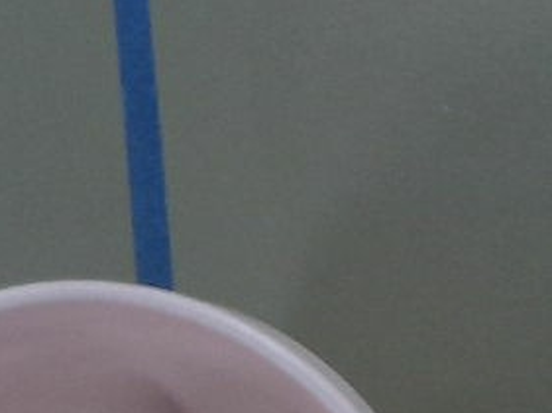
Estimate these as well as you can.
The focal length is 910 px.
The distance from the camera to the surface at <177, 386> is 0.198 meters.
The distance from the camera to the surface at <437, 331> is 0.223 meters.
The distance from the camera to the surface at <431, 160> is 0.223 meters.
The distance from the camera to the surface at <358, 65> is 0.228 meters.
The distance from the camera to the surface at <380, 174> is 0.227 meters.
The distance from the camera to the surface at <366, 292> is 0.227 meters.
